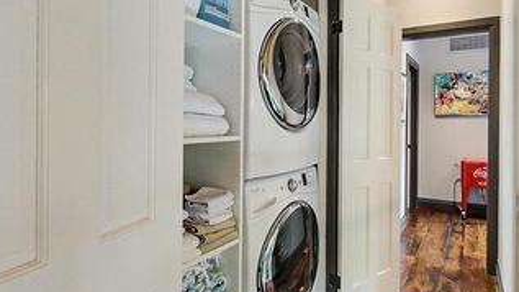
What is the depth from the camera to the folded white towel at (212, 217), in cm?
126.3
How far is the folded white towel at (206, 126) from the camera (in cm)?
120.8
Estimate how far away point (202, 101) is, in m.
1.207
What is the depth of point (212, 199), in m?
1.290
